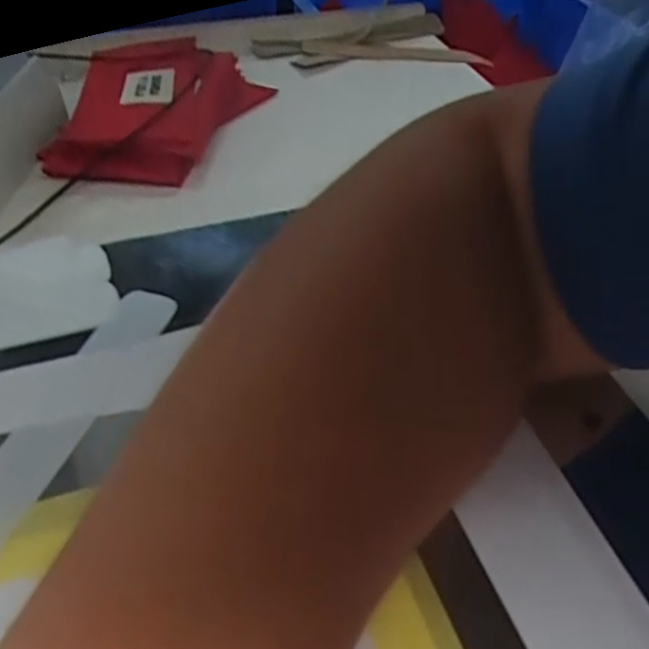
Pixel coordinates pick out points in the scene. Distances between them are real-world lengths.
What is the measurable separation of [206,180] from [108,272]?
0.138 metres

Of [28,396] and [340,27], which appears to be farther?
[340,27]

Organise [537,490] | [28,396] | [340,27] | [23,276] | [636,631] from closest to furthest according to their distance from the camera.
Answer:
[636,631], [537,490], [28,396], [23,276], [340,27]

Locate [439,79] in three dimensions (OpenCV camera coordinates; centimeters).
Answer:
(10.0, -21.2, 55.7)

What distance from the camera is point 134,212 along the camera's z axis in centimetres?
39.4

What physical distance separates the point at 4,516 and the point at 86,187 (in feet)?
0.762

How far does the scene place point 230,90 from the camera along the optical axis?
0.478 meters

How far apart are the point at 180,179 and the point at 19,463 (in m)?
0.213

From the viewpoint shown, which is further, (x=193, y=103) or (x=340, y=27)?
(x=340, y=27)

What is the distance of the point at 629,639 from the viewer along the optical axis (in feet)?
0.668

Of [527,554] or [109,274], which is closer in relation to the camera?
[527,554]

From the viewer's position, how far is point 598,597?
0.697ft

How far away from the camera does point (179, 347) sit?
27.8 centimetres

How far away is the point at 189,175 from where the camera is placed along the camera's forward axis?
1.341ft

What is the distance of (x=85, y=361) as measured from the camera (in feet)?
0.891

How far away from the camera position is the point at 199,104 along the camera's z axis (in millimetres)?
443

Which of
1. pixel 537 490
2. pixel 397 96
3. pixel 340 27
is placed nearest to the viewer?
pixel 537 490

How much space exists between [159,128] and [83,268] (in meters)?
0.141

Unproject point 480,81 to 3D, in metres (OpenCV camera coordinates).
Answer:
(0.132, -0.206, 0.546)

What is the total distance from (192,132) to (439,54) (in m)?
0.267

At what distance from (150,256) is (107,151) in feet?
0.380

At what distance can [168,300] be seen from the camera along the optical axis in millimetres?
298

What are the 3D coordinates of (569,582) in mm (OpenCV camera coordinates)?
(81, 85, 215)
